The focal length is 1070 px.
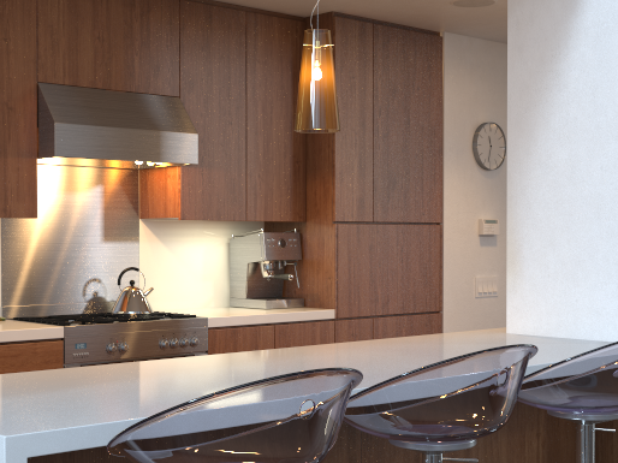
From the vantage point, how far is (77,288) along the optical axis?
17.8 ft

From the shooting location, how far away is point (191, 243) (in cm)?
594

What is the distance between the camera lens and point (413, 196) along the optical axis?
6307 millimetres

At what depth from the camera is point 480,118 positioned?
673 centimetres

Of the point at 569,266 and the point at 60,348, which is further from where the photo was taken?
the point at 60,348

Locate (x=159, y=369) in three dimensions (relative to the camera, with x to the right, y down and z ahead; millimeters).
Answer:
(-450, 416, 3188)

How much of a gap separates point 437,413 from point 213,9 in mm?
3656

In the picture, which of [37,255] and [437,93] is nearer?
[37,255]

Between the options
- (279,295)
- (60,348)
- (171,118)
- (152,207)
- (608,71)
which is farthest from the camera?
(279,295)

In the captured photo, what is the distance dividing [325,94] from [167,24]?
7.31ft

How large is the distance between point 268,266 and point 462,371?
11.9 feet

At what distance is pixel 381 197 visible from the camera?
6124 mm

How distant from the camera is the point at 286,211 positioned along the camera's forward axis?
19.5 feet

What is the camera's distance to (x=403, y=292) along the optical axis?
6.25 meters

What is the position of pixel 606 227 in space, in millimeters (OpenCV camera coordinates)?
(1135, -13, 4100)

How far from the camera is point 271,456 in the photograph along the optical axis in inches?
76.8

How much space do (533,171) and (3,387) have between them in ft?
7.89

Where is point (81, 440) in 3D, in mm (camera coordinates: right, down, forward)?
(-481, 441, 2228)

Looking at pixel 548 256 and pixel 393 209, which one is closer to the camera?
pixel 548 256

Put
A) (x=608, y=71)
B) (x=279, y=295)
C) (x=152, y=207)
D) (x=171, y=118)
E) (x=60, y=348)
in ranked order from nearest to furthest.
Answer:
(x=608, y=71) < (x=60, y=348) < (x=171, y=118) < (x=152, y=207) < (x=279, y=295)

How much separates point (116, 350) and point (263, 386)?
308cm

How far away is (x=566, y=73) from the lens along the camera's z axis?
4232 mm

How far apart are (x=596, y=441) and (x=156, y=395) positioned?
205 centimetres
